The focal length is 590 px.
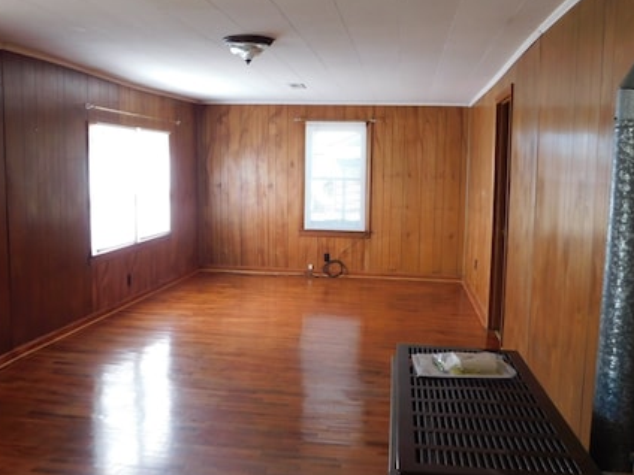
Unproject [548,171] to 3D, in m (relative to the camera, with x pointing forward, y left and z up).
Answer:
(3.14, -1.20, 0.35)

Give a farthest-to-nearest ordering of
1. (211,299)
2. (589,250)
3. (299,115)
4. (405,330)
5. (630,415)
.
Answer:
(299,115) → (211,299) → (405,330) → (589,250) → (630,415)

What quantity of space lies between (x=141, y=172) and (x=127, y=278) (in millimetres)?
1150

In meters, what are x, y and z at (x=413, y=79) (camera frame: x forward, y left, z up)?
(5.56, -0.90, 1.48)

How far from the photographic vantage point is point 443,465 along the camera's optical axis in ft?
4.03

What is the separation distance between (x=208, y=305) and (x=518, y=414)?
4.85 meters

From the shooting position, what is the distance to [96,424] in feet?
10.5

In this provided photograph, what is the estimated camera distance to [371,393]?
374 centimetres

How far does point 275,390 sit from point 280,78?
304cm

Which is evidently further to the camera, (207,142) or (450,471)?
(207,142)

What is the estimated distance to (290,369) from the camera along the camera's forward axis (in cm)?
416

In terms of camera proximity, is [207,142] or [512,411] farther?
[207,142]

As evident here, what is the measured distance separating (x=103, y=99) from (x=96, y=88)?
16 cm

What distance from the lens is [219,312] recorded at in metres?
5.75

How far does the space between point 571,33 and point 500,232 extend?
2.62 metres

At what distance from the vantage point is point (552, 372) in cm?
290

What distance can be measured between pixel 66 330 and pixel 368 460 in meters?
3.09

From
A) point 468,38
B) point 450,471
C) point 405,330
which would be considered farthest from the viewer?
point 405,330

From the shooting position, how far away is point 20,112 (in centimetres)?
419

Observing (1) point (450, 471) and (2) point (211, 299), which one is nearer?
(1) point (450, 471)

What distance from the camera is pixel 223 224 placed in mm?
7977

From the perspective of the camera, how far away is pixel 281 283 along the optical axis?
7.32 metres

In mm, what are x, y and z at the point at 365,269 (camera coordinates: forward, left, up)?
(7788, -627, -419)
